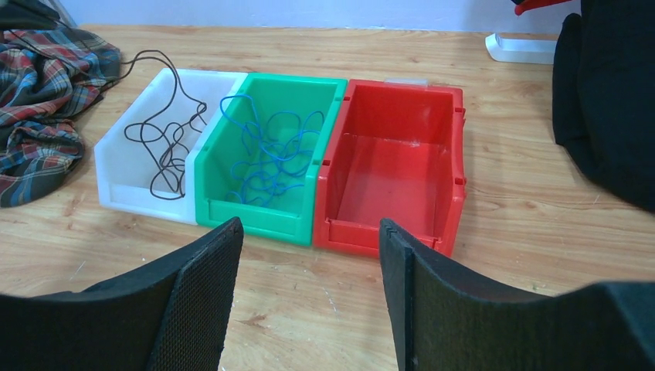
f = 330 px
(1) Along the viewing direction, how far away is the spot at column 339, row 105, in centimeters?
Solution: 34.3
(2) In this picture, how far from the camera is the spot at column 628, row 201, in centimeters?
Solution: 32.8
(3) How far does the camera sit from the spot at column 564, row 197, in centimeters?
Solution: 34.0
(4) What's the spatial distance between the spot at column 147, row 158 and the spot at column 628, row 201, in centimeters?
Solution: 52.6
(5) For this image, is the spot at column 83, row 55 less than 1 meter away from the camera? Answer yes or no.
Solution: Yes
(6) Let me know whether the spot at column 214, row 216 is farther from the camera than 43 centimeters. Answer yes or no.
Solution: No
